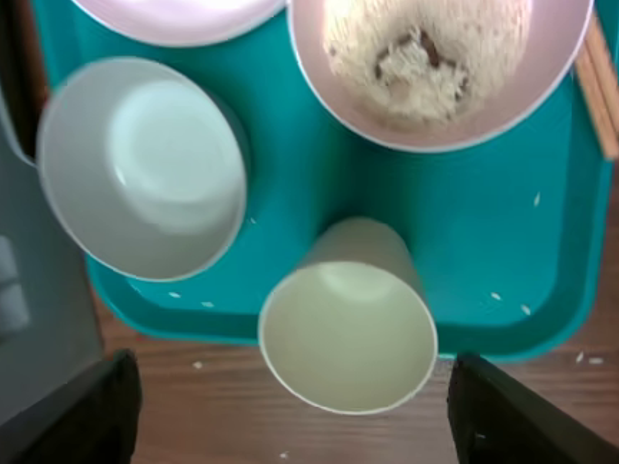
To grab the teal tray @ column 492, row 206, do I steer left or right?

right

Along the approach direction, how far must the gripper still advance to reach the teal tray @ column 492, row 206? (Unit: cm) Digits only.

15.8

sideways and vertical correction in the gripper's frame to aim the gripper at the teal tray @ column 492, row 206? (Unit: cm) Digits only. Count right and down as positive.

[10.8, 3.5]

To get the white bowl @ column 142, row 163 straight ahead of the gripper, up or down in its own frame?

down

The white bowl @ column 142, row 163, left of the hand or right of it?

left

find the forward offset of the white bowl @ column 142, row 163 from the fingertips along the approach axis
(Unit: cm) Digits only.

20.3

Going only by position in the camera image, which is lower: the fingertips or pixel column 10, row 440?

pixel column 10, row 440

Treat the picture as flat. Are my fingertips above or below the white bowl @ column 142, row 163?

below

